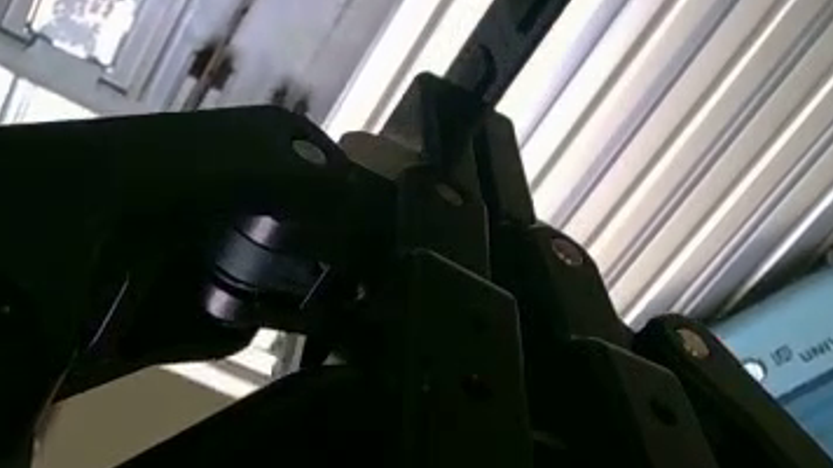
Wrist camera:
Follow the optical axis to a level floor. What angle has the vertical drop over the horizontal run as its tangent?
57 deg.
